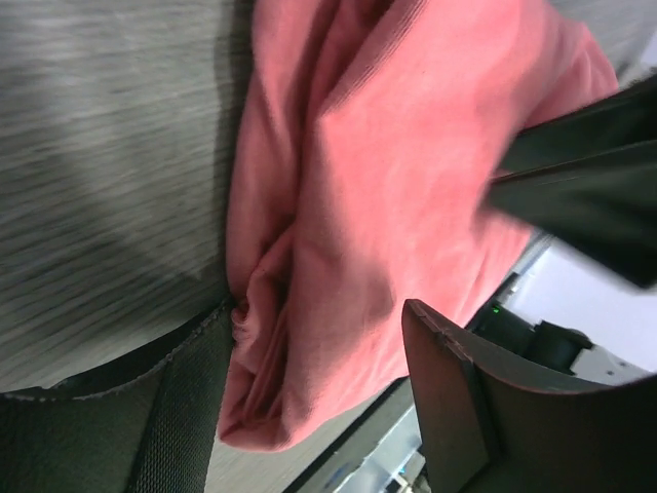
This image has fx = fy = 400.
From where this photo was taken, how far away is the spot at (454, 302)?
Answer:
About 207 mm
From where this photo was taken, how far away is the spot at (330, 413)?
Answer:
About 158 mm
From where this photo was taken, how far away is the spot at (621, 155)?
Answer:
About 155 mm
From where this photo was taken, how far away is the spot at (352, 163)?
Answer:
About 119 mm
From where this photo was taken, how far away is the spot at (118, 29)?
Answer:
About 79 mm
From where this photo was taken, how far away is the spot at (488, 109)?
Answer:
About 163 mm
